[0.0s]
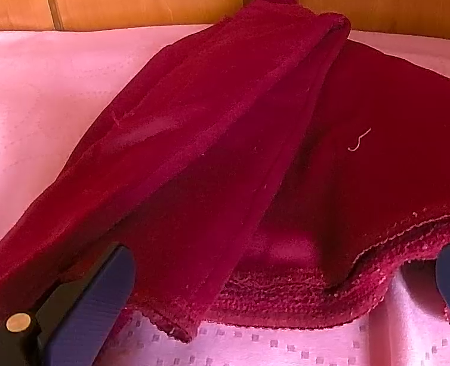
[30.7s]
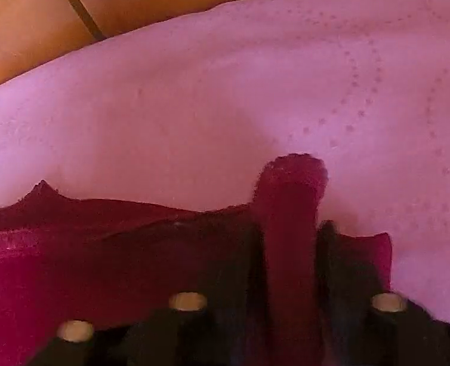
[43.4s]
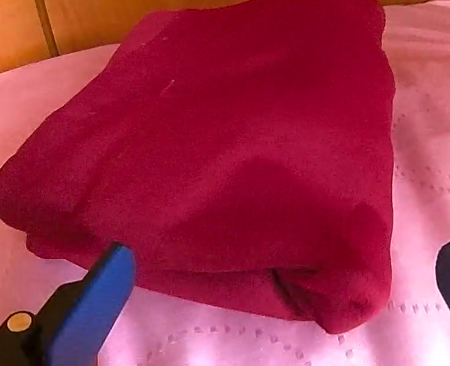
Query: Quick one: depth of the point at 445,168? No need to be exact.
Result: 23 cm
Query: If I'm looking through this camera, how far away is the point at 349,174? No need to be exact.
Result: 16 cm
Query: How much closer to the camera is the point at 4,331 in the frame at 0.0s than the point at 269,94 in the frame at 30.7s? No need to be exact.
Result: 14 cm
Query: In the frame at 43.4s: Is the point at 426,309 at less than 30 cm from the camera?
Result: yes
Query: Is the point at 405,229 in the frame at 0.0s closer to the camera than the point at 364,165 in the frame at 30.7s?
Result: yes
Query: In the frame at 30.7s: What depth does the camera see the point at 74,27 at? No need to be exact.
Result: 38 cm
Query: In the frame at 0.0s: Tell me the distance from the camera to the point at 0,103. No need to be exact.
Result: 41 cm
